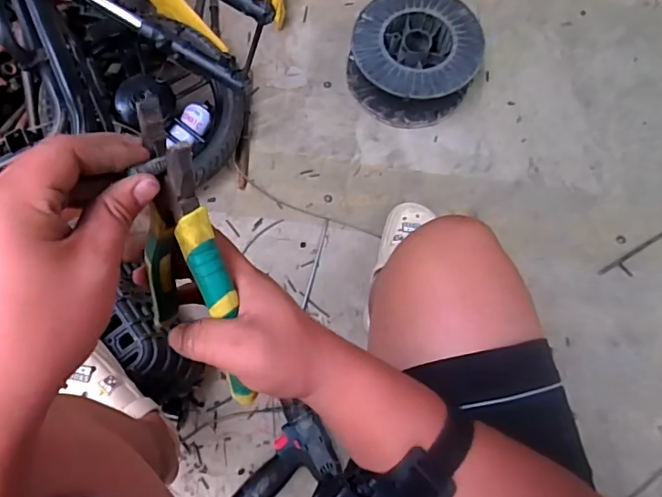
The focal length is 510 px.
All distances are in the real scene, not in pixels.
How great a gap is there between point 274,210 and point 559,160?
64.3cm

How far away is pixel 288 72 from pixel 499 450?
1037 mm

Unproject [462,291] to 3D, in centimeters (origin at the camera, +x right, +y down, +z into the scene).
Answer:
(10.7, 3.5, 43.6)

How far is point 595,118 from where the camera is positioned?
4.058 ft

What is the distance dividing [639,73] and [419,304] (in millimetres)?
1113

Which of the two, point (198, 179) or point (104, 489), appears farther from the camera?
point (198, 179)

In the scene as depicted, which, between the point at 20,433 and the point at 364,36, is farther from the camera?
the point at 364,36

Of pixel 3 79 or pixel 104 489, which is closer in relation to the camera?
pixel 104 489

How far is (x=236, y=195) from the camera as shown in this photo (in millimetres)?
1098

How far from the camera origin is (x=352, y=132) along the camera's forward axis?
3.804 ft

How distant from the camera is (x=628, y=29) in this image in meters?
1.27

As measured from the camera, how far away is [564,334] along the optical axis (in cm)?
111.2

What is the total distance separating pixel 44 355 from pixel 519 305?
379 millimetres

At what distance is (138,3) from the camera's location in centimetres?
122.3

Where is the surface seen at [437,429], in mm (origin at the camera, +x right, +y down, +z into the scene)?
(65, 113, 328)

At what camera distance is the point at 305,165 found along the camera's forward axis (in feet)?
3.72

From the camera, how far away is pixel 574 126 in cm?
122.0

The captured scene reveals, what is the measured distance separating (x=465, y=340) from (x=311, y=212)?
71.1 cm

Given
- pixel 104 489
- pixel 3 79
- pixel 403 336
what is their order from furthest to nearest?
pixel 3 79 > pixel 403 336 > pixel 104 489

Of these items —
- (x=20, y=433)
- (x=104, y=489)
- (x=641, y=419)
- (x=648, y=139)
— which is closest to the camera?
(x=20, y=433)

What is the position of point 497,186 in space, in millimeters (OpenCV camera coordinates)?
(361, -137, 1166)

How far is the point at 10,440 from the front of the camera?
0.684ft

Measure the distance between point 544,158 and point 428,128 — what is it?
266 millimetres
